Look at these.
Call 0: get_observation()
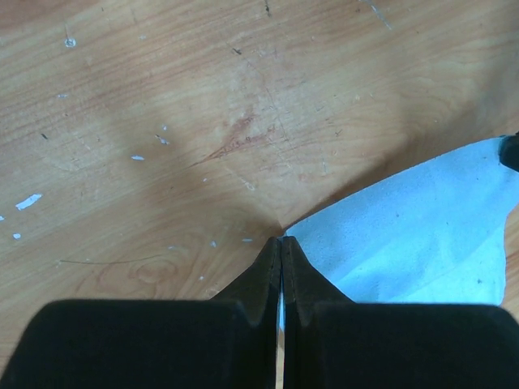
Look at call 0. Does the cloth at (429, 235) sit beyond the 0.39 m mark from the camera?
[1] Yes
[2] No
[2] No
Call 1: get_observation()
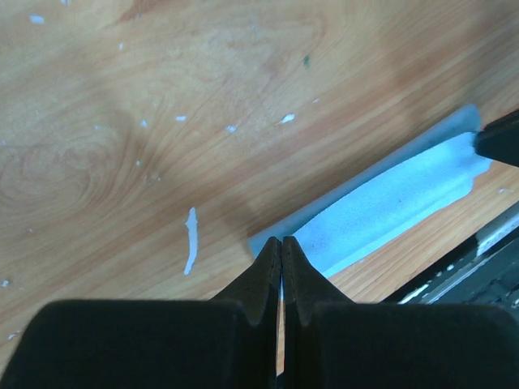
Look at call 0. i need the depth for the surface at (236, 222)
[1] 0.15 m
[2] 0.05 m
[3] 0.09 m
[1] 0.15 m
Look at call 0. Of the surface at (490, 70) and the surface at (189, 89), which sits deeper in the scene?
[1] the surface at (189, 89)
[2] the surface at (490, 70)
[2] the surface at (490, 70)
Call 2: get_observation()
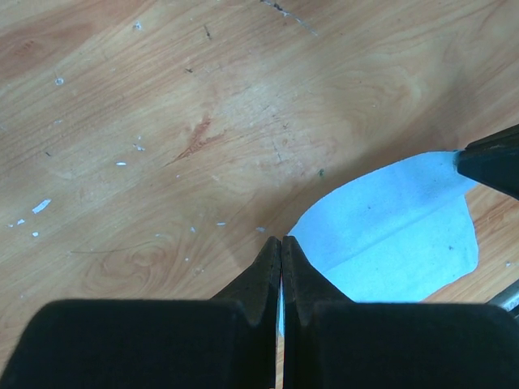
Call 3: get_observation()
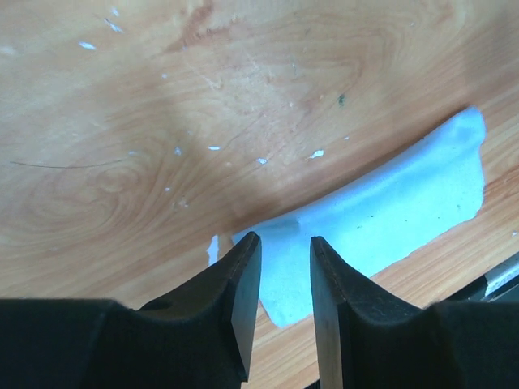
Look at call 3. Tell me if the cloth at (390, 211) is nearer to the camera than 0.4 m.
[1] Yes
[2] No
[1] Yes
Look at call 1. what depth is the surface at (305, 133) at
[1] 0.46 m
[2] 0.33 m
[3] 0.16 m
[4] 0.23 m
[3] 0.16 m
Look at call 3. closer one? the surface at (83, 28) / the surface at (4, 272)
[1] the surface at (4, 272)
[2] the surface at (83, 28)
[2] the surface at (83, 28)
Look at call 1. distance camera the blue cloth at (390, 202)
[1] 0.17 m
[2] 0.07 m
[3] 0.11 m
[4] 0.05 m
[1] 0.17 m
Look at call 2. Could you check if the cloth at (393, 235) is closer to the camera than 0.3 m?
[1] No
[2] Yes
[2] Yes
